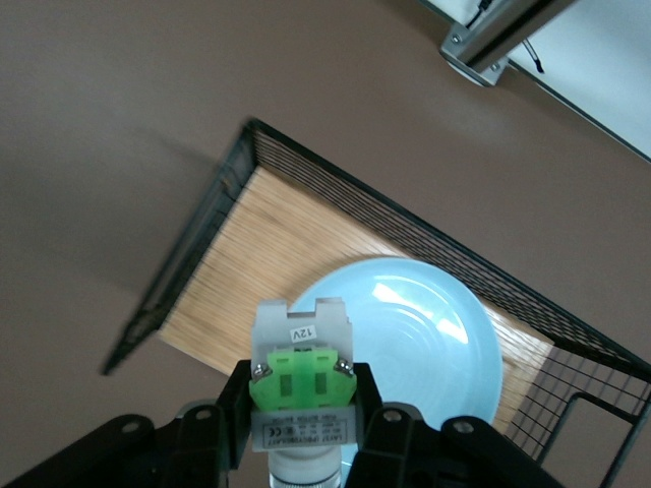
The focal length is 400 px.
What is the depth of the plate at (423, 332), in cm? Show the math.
Physical size ≈ 16.7 cm
Opposite edges: (346, 266), (495, 413)
Size in the image = sqrt((495 - 346)^2 + (413 - 266)^2) = 209 px
Depth = focal length * physical size / size in the image = 400 * 16.7 / 209 = 32.0 cm
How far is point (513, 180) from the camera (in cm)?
49.3
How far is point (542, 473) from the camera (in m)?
0.092
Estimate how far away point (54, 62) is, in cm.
41.8
